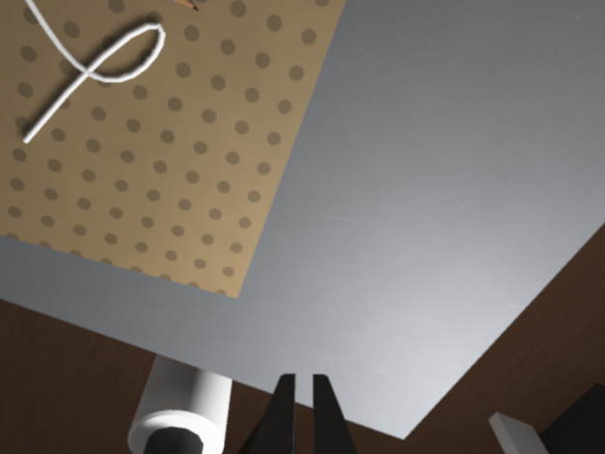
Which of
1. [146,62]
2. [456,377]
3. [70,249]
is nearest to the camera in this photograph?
[146,62]

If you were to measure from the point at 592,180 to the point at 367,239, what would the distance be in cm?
17.6

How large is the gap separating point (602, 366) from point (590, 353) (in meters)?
0.084

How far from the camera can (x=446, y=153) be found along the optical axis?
319 millimetres

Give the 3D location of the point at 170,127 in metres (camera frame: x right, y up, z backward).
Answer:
(-0.091, 0.069, -0.300)

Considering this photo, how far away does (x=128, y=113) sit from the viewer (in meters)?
0.295

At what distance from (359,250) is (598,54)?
0.694ft

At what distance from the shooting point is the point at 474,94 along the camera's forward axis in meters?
0.300

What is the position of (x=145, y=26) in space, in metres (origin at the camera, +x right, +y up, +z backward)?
(-0.097, 0.123, -0.268)

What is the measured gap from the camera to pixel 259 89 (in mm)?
292

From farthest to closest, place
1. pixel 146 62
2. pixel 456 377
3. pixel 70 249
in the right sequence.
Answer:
pixel 456 377 > pixel 70 249 > pixel 146 62

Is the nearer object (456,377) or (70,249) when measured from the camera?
(70,249)

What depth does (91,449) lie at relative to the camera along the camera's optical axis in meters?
1.580

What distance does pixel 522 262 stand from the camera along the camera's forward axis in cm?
36.4

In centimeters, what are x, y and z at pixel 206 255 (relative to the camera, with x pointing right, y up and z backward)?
(-7.6, -2.3, -34.7)

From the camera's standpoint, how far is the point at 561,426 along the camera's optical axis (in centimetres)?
158.1

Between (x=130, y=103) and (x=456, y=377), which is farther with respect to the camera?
(x=456, y=377)

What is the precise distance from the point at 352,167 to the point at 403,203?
0.050m

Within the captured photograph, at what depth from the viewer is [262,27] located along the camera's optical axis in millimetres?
275

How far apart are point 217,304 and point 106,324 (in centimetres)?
9.8

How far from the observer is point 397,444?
1.640m

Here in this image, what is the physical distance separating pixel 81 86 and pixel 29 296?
18.4cm

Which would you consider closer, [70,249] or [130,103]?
[130,103]
